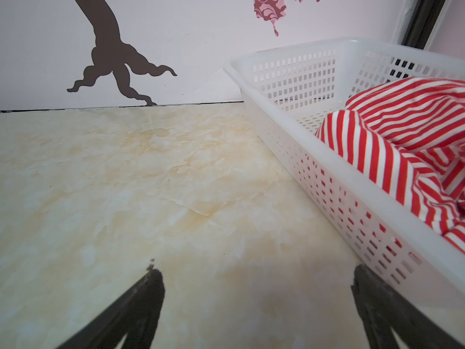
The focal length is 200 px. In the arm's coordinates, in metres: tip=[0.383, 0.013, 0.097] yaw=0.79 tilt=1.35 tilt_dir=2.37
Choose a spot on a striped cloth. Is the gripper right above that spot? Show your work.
Striped cloth: pixel (420, 132)
Going straight down, the gripper lands at: (262, 330)
Gap right in the image: about 0.155 m
Gap up in the image: about 0.119 m
Image right, in the arm's axes = (cos(yaw), sin(yaw)) = (cos(0.79), sin(0.79)) = (0.704, 0.710)
Image up, in the arm's axes = (-sin(yaw), cos(yaw)) = (-0.710, 0.704)
Move = gap right * image right + gap up * image up = 0.155 * (0.704, 0.710) + 0.119 * (-0.710, 0.704) = (0.025, 0.194) m
Target = tip + move = (0.383, 0.013) + (0.025, 0.194) = (0.408, 0.207) m
Distance to move = sqrt(0.025^2 + 0.194^2) = 0.196 m
Lined up (within 0.02 m)? 0.196 >= 0.02, so no
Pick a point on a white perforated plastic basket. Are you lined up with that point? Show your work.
White perforated plastic basket: pixel (298, 83)
Going straight down, the gripper lands at: (262, 330)
Gap right in the image: about 0.071 m
Gap up in the image: about 0.308 m
Image right, in the arm's axes = (cos(yaw), sin(yaw)) = (cos(0.79), sin(0.79)) = (0.704, 0.710)
Image up, in the arm's axes = (-sin(yaw), cos(yaw)) = (-0.710, 0.704)
Move = gap right * image right + gap up * image up = 0.071 * (0.704, 0.710) + 0.308 * (-0.710, 0.704) = (-0.169, 0.267) m
Target = tip + move = (0.383, 0.013) + (-0.169, 0.267) = (0.214, 0.280) m
Distance to move = sqrt((-0.169)^2 + 0.267^2) = 0.316 m
Lined up (within 0.02 m)? 0.316 >= 0.02, so no
